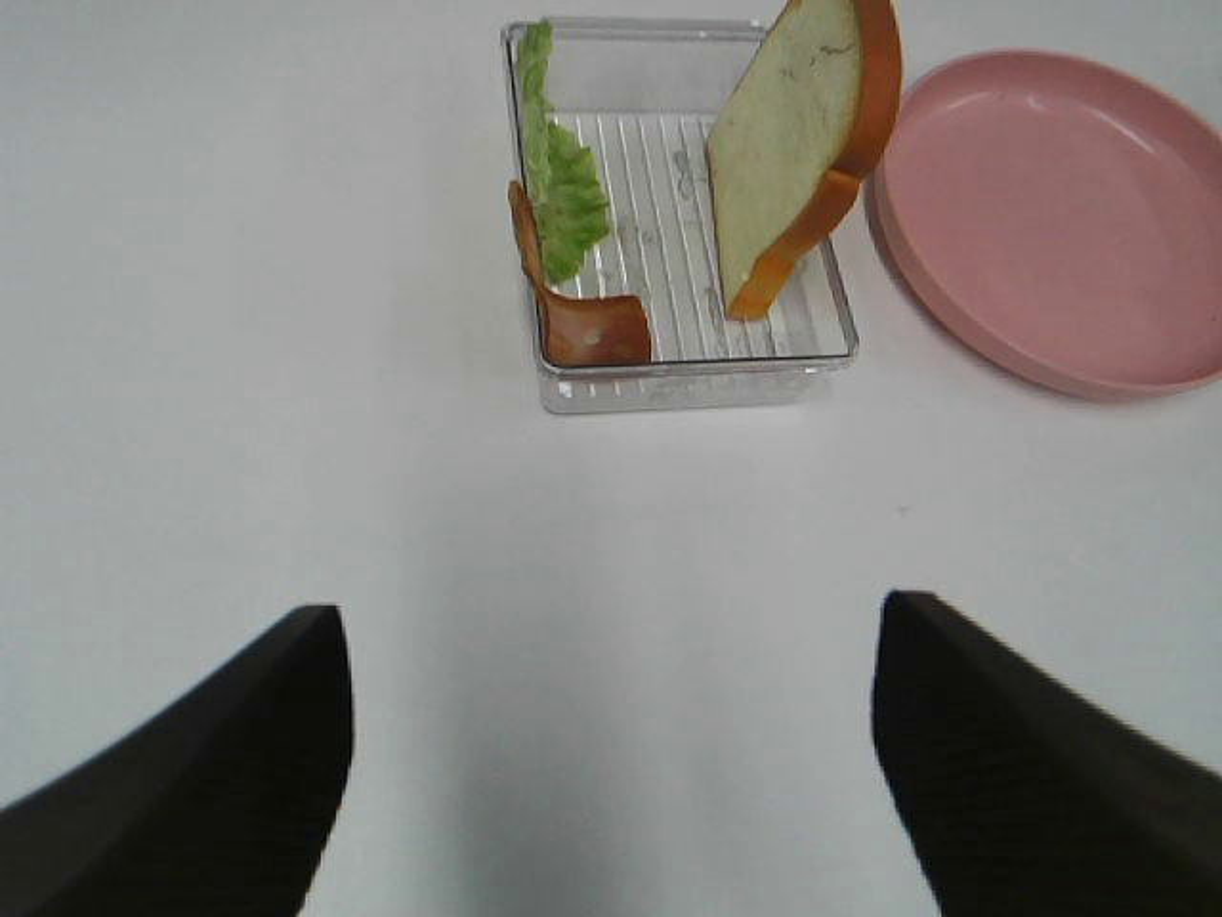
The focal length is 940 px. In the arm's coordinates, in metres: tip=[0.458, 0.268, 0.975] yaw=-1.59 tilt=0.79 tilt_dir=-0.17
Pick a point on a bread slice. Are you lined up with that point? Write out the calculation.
Bread slice: at (799, 134)
Where the gripper would land if lowered straight down: (486, 777)
Error right in the picture ≈ 0.105 m
Error up in the picture ≈ 0.240 m
Picture right, in the arm's axes = (cos(yaw), sin(yaw)) = (cos(-1.59), sin(-1.59)) = (-0.019, -1.000)
Picture up, in the arm's axes = (-sin(yaw), cos(yaw)) = (1.000, -0.019)
Move = error right × picture right + error up × picture up = 0.105 × (-0.019, -1.000) + 0.240 × (1.000, -0.019) = (0.238, -0.110) m
Goal = tip + move = (0.458, 0.268) + (0.238, -0.110) = (0.696, 0.158) m
Distance to move = √(0.238² + (-0.110)²) = 0.262 m
Lined up (within 0.02 m)? 0.262 ≥ 0.02, so no
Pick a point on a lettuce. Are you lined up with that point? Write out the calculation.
Lettuce: at (562, 176)
Where the gripper would land if lowered straight down: (486, 777)
Error right in the picture ≈ 0.021 m
Error up in the picture ≈ 0.274 m
Picture right, in the arm's axes = (cos(yaw), sin(yaw)) = (cos(-1.59), sin(-1.59)) = (-0.019, -1.000)
Picture up, in the arm's axes = (-sin(yaw), cos(yaw)) = (1.000, -0.019)
Move = error right × picture right + error up × picture up = 0.021 × (-0.019, -1.000) + 0.274 × (1.000, -0.019) = (0.274, -0.026) m
Goal = tip + move = (0.458, 0.268) + (0.274, -0.026) = (0.732, 0.242) m
Distance to move = √(0.274² + (-0.026)²) = 0.275 m
Lined up (within 0.02 m)? 0.275 ≥ 0.02, so no
